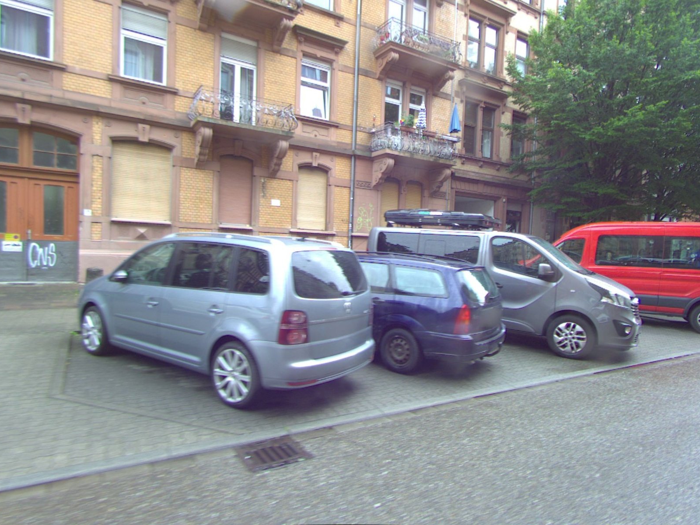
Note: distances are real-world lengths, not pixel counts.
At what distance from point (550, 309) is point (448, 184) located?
12.0 meters

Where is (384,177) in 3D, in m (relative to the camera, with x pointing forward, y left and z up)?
(16.74, -1.35, 3.18)

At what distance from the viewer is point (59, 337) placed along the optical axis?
6078mm

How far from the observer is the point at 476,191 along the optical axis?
19392mm

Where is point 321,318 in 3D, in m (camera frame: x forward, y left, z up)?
(4.29, 0.29, -0.53)

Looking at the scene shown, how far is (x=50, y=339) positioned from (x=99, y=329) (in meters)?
1.02

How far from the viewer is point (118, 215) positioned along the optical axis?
39.2 ft

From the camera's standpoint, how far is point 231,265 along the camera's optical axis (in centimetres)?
422

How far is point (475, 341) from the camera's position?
5325 millimetres

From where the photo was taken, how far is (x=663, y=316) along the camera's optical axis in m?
11.3

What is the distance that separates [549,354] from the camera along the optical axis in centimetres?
691

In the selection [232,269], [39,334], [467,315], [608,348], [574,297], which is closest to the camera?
[232,269]

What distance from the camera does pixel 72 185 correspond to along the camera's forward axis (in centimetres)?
1172

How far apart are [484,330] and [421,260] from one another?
46.7 inches

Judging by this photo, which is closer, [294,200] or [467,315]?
[467,315]

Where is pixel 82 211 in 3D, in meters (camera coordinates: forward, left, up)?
(11.58, 7.19, 1.33)

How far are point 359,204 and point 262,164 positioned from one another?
3.90 metres

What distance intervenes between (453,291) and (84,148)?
10936 millimetres

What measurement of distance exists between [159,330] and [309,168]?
11166 millimetres

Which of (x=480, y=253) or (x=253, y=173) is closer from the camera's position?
(x=480, y=253)

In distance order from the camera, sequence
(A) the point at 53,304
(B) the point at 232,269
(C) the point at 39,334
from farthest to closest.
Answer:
(A) the point at 53,304 > (C) the point at 39,334 > (B) the point at 232,269

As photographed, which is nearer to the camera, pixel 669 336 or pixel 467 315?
pixel 467 315

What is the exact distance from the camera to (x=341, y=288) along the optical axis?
4611 mm
